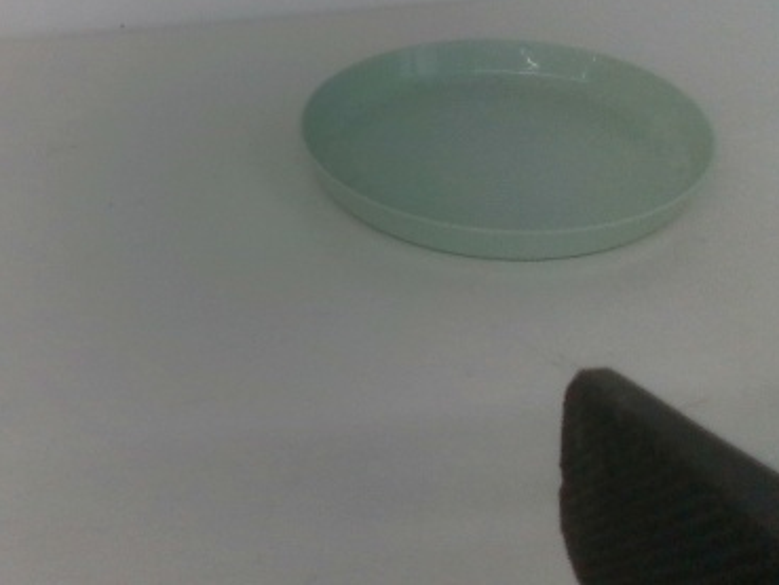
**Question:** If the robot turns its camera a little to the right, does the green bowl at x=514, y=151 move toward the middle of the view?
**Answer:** yes

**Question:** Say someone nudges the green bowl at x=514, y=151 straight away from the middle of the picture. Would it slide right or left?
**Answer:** right

